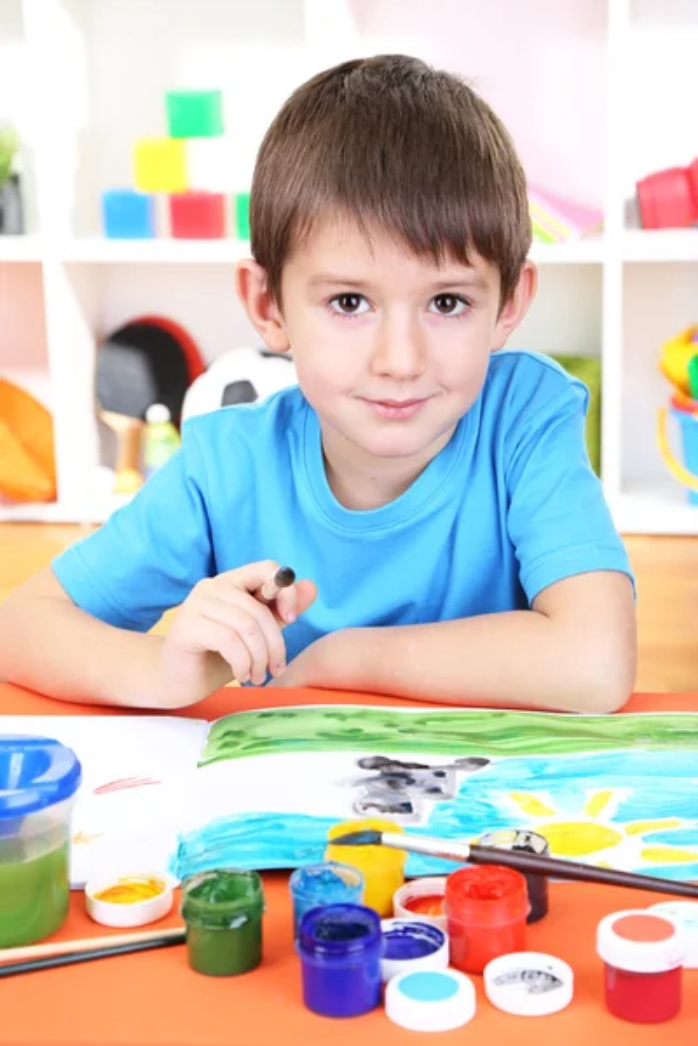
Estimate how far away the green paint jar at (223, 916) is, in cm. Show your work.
Opposite edges: (223, 870), (223, 977)
Physical size ≈ 4.1 cm
Size in pixels = 977 - 870 = 107 px
Focal length ≈ 2250 px
Depth = focal length · physical size / size in pixels = 2250 · 4.1 / 107 = 86.2 cm
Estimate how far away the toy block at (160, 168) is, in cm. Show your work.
Opposite edges: (160, 137), (160, 192)
Physical size ≈ 8.3 cm
Size in pixels = 192 - 137 = 55 px
Depth = focal length · physical size / size in pixels = 2250 · 8.3 / 55 = 339.5 cm
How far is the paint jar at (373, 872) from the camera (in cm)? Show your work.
Opposite edges: (382, 818), (382, 918)
Physical size ≈ 4.0 cm
Size in pixels = 918 - 818 = 100 px
Depth = focal length · physical size / size in pixels = 2250 · 4.0 / 100 = 90.0 cm
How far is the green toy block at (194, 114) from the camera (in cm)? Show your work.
Opposite edges: (166, 114), (223, 114)
Physical size ≈ 8.6 cm
Size in pixels = 223 - 166 = 57 px
Depth = focal length · physical size / size in pixels = 2250 · 8.6 / 57 = 339.5 cm
